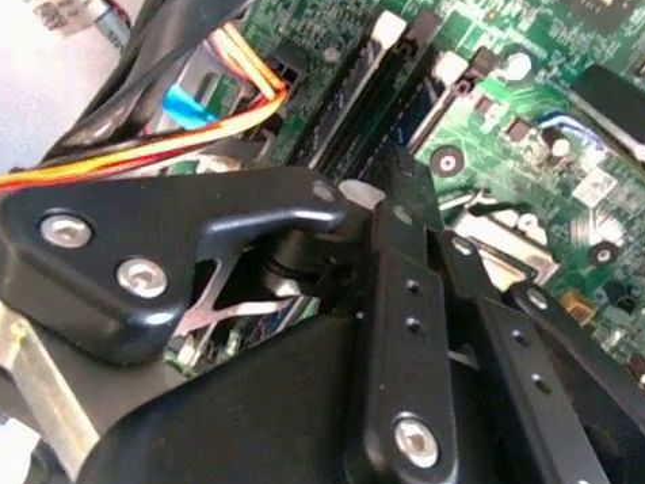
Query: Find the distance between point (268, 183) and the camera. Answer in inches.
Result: 4
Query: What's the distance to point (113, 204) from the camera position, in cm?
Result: 9
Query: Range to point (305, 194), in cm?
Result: 11
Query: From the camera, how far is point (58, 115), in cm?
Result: 20
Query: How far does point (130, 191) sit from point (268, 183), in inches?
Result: 1
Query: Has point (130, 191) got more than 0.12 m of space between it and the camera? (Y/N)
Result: N.
